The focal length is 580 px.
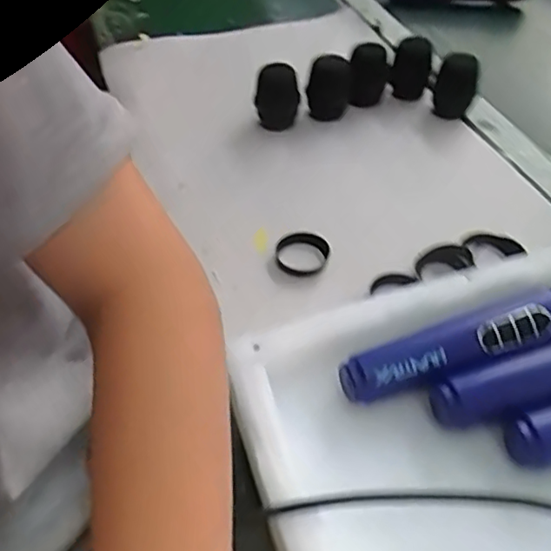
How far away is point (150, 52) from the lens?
73.4 cm

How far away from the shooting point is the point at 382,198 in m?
0.598

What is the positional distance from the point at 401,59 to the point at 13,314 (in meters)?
0.514

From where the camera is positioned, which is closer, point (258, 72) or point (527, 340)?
point (527, 340)

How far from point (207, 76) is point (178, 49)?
74mm

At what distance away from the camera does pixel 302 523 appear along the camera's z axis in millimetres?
286

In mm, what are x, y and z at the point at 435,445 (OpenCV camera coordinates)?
(94, 100, 342)

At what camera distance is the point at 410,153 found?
0.617 metres

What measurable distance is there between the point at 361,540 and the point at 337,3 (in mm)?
830

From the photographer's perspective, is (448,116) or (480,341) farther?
(448,116)

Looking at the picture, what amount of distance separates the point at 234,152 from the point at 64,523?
1.294 ft

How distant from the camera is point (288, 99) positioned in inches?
24.50

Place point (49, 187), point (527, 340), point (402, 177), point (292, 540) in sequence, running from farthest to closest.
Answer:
point (402, 177), point (527, 340), point (292, 540), point (49, 187)

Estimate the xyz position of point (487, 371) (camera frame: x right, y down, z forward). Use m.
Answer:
(0.125, 0.057, 0.344)

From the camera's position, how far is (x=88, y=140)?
0.861 feet

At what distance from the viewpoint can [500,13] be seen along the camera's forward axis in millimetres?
977

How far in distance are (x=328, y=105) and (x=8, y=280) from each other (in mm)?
407

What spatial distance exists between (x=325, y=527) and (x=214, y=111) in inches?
18.90

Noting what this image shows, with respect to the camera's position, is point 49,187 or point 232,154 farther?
point 232,154

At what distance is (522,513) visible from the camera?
0.934ft

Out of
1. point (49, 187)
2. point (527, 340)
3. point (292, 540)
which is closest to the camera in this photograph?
point (49, 187)

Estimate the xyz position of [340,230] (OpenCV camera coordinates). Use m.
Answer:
(0.064, -0.044, 0.578)

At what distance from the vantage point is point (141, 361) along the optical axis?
0.253m
